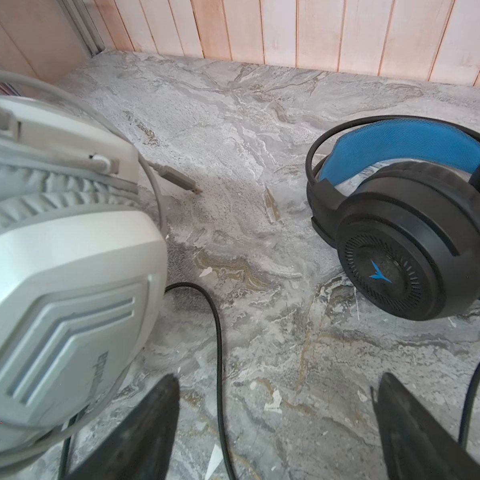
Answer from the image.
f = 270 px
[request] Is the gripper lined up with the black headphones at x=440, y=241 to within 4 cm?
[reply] No.
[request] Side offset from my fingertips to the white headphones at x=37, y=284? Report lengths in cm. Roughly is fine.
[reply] Around 8 cm left.
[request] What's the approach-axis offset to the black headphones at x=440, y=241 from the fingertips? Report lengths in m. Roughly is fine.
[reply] The black headphones at x=440, y=241 is 0.06 m ahead.
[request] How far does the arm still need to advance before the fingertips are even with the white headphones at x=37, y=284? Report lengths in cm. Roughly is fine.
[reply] The white headphones at x=37, y=284: 1 cm.
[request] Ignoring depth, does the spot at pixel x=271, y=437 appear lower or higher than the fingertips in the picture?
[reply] In the picture, the spot at pixel x=271, y=437 appears lower than the fingertips.
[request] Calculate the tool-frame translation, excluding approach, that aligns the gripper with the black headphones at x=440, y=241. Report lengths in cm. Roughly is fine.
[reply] Go 9 cm right and 2 cm up.
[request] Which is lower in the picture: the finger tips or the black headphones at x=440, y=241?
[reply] The finger tips are lower in the picture.
